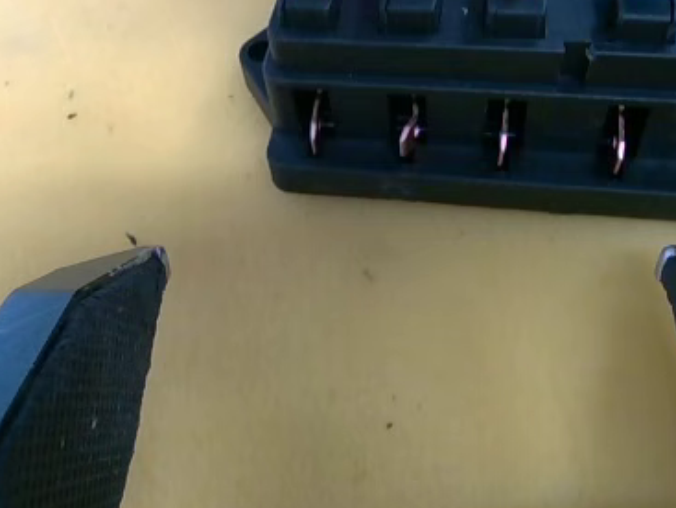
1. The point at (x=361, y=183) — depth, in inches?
~4.6 inches
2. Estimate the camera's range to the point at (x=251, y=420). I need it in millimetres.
~103 millimetres
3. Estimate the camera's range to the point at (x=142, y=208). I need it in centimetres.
~12.3 centimetres
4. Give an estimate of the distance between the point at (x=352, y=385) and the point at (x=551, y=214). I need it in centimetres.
~4.3 centimetres
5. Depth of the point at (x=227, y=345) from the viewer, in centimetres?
~10.9 centimetres
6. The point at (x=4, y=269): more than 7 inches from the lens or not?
No
